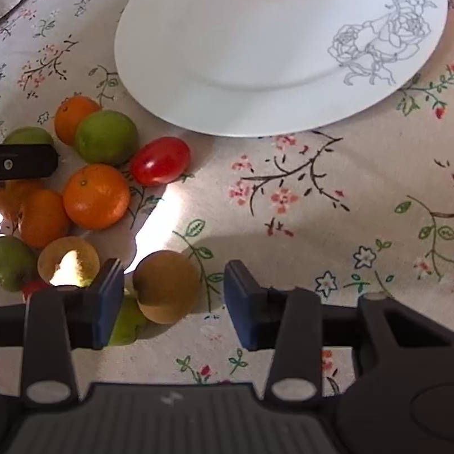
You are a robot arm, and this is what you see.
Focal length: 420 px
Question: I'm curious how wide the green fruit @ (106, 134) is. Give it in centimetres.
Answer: 3.3 cm

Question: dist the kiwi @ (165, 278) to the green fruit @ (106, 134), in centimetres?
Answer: 8.1 cm

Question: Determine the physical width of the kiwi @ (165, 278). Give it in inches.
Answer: 1.1 in

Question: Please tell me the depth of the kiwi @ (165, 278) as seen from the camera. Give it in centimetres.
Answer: 16.2 cm

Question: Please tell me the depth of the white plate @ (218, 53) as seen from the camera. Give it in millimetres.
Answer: 230 mm

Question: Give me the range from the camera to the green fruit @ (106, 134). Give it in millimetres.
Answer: 207 mm

